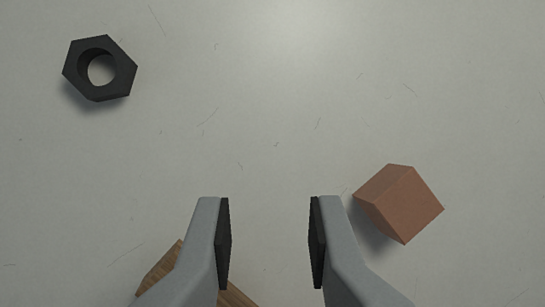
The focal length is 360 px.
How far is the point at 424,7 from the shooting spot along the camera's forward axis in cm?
24.3

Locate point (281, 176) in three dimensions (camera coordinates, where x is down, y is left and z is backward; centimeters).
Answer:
(1.5, -0.6, -23.2)

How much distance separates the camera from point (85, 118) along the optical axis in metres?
0.213

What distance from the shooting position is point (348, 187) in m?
0.240

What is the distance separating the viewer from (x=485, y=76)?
0.251 m

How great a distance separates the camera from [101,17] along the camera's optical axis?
0.697 ft

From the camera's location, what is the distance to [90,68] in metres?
0.213

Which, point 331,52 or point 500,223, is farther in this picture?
point 500,223

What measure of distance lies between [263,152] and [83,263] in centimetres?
12.6

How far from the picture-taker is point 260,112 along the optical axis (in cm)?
22.9

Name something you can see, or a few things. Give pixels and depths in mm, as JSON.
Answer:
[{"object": "nut", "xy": [83, 60], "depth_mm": 203}, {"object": "block", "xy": [398, 202], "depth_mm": 210}]

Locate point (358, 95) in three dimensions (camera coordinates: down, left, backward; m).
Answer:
(-0.038, -0.056, -0.238)

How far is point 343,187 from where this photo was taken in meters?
0.239

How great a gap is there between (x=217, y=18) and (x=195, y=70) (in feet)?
0.114

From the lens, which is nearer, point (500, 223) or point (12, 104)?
point (12, 104)

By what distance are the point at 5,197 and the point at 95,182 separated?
0.049 metres

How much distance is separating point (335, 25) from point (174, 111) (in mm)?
115
